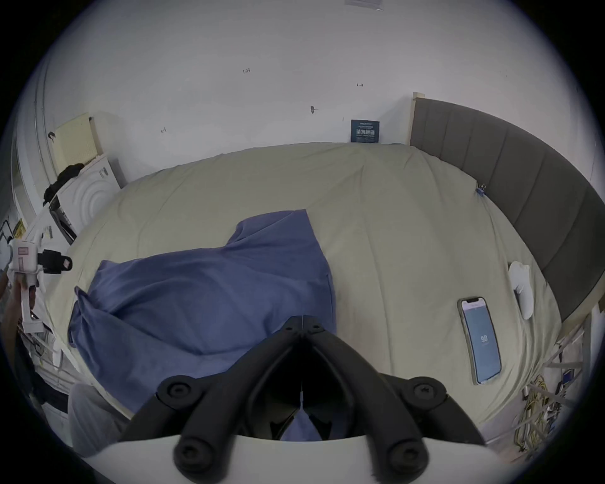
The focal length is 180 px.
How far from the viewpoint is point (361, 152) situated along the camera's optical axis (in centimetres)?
67.1

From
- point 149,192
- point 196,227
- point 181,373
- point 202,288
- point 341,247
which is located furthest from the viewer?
point 149,192

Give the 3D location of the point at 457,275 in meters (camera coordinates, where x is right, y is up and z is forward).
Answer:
(0.277, -0.060, 0.239)

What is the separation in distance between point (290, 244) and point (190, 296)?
0.189m

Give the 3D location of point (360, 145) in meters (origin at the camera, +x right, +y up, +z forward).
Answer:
(0.290, 0.485, 0.782)

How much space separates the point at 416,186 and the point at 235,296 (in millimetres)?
527

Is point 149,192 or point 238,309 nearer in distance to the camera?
point 238,309

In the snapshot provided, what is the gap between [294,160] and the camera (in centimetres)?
63.2

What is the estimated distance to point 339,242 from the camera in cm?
31.9

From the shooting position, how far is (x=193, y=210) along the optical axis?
17.54 inches

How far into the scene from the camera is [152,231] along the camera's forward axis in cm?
39.7

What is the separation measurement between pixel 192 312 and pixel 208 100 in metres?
1.121

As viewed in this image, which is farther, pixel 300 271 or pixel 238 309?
pixel 300 271

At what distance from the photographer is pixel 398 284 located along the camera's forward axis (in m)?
0.248

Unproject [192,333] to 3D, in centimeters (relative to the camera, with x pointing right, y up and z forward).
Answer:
(-16.2, -13.4, 20.9)

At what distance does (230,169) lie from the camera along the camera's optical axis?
648 mm

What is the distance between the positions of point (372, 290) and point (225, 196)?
0.450m

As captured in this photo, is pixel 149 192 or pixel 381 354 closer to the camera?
pixel 381 354

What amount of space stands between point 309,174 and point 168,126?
1082mm

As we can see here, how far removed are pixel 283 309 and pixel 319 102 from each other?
1030 mm

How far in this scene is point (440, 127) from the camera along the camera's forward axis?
0.532 meters

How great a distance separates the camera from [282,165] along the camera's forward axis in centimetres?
60.1

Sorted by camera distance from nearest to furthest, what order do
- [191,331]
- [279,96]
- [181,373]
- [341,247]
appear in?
[181,373] < [191,331] < [341,247] < [279,96]
